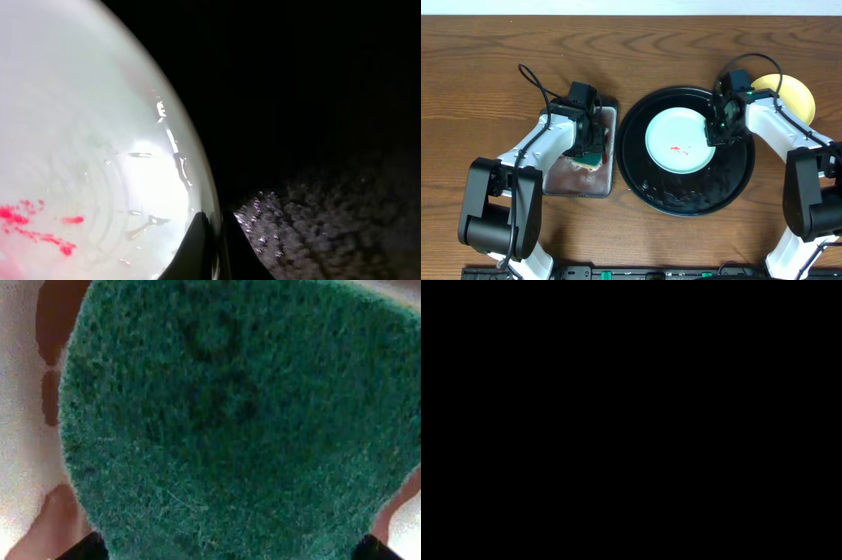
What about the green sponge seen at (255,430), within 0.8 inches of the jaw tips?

No.

